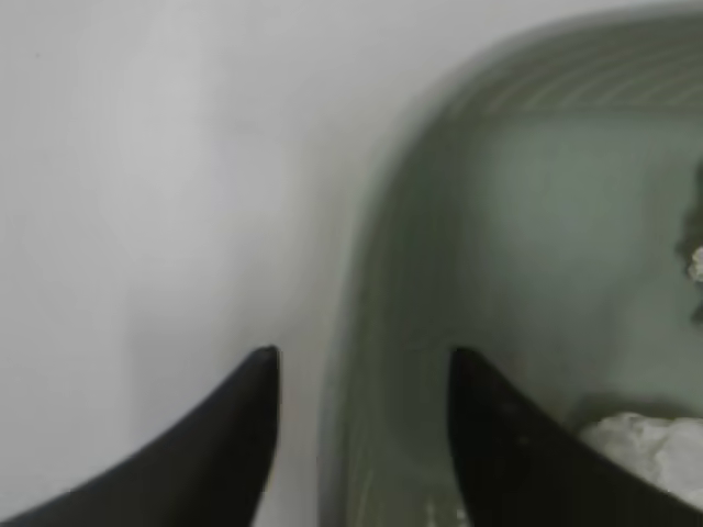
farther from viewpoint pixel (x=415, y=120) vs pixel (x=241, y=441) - Pixel (x=415, y=120)
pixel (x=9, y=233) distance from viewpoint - 6 inches
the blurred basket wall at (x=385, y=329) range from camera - 7 inches
